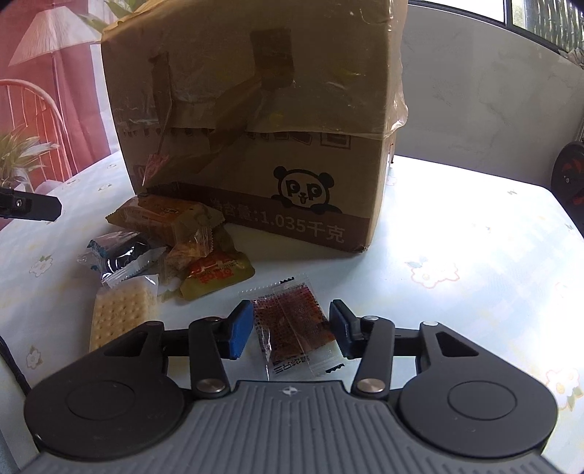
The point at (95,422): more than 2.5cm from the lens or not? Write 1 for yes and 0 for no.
1
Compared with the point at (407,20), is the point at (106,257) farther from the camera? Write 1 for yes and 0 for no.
0
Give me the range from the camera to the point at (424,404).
Approximately 4.7cm.
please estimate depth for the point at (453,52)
Approximately 94.4cm.
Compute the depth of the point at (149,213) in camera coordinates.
Approximately 23.0cm.
